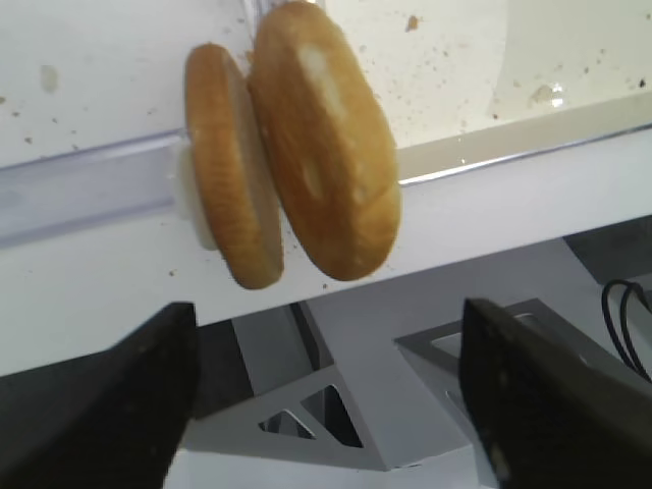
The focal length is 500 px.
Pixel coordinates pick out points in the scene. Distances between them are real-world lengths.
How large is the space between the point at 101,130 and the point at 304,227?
3.86 inches

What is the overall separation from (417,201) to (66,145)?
0.529 ft

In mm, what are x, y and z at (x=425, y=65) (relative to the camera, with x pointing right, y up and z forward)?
(44, 70, 225)

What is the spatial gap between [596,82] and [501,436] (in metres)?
0.204

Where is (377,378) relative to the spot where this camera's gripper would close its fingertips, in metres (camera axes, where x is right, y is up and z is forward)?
(0.047, -0.121, 0.353)

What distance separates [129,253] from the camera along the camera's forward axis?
23.4 cm

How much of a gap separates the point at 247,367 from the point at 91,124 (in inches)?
21.36

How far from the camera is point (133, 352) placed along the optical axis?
9.1 cm

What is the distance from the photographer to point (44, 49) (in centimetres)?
19.8

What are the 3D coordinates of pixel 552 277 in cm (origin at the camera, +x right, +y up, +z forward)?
(23.7, -5.9, 52.9)

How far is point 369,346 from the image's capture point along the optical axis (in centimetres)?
50.4

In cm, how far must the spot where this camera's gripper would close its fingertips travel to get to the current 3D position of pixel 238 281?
4.9

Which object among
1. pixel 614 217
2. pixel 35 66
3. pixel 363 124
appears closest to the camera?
pixel 363 124

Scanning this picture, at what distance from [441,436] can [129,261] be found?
1.008 ft

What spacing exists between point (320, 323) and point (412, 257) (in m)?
0.298

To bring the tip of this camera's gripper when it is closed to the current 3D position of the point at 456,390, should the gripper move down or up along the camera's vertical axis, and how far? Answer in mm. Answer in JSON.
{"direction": "down", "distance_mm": 114}

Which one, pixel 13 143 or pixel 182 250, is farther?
pixel 182 250

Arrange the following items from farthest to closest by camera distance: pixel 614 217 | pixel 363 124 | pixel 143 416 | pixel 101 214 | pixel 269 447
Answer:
pixel 269 447 > pixel 614 217 > pixel 101 214 > pixel 363 124 > pixel 143 416

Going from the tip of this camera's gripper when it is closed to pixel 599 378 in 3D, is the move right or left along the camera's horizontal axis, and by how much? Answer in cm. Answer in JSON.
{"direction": "right", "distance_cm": 4.3}

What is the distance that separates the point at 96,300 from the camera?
0.239 meters

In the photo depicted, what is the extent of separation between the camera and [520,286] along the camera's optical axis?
527 millimetres

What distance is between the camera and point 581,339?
43.5cm

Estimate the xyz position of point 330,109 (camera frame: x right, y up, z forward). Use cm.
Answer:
(0.1, 3.1, 13.6)

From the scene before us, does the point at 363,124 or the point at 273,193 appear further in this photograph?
the point at 273,193

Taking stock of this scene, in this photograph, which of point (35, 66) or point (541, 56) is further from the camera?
point (541, 56)

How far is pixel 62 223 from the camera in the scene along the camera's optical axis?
0.731 ft

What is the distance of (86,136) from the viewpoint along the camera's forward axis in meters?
0.212
